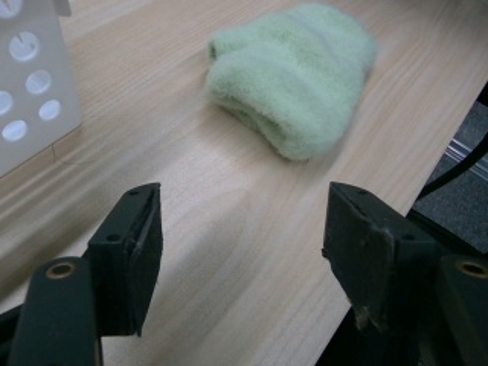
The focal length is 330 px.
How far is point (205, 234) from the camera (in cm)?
13.8
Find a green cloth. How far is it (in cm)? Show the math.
Pixel: (293, 60)
Opposite edges: (242, 26), (351, 114)
Apparent span = sqrt((351 - 242)^2 + (114 - 26)^2) = 140 px
True span ≈ 7.6 cm
Depth = focal length * true span / apparent span = 330 * 7.6 / 140 = 17.9 cm
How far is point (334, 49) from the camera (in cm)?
17.9
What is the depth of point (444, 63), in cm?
22.4
